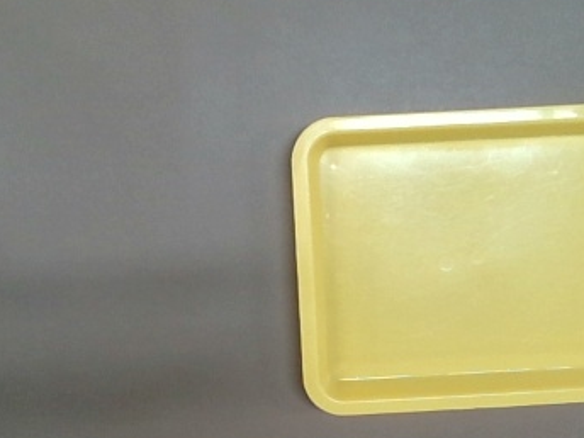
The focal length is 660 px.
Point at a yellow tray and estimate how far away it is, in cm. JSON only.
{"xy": [488, 260], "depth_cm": 60.1}
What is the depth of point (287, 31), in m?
0.561
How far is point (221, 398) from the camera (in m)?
0.626
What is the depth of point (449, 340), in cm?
61.5
